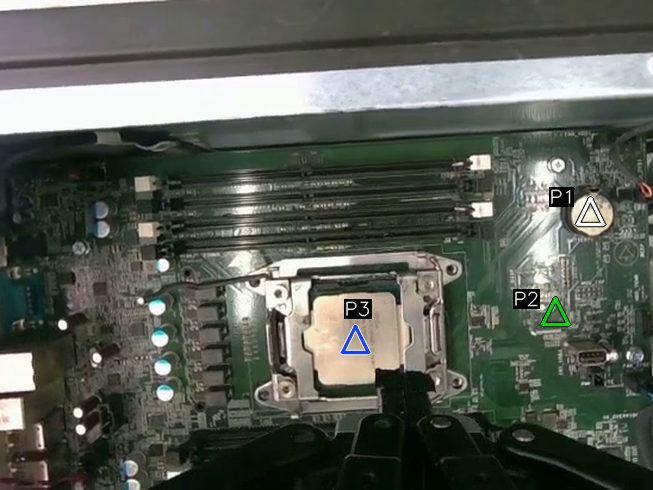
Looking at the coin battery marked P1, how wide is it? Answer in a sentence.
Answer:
The coin battery marked P1 measures 2.4 cm across.
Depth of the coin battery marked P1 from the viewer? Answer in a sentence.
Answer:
The camera is separated from the coin battery marked P1 by 22.1 cm.
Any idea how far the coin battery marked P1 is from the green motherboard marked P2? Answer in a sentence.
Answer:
The coin battery marked P1 and the green motherboard marked P2 sit about 5.2 cm from each other.
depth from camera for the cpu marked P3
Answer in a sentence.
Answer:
The cpu marked P3 appears at a camera distance of 22.2 cm.
